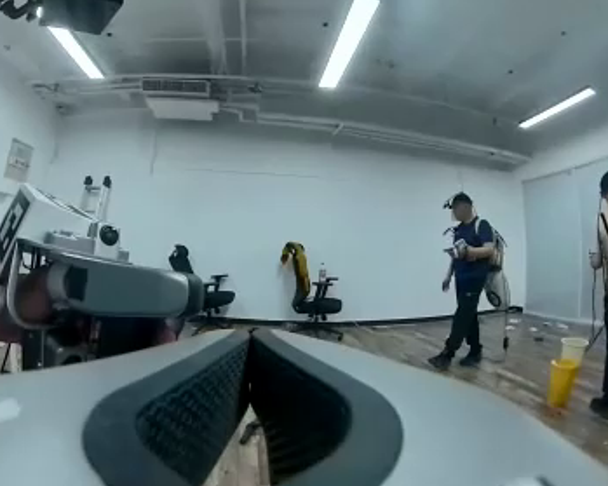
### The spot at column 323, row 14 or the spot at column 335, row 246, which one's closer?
Checking the spot at column 335, row 246 against the spot at column 323, row 14, the one with less depth is the spot at column 323, row 14.

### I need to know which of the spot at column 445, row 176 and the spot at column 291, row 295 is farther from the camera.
Between the spot at column 445, row 176 and the spot at column 291, row 295, the object deeper in the scene is the spot at column 445, row 176.

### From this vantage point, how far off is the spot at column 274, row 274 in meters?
The z-distance from the camera to the spot at column 274, row 274 is 3.75m.

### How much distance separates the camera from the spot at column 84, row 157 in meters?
The image puts the spot at column 84, row 157 at a depth of 3.22m.

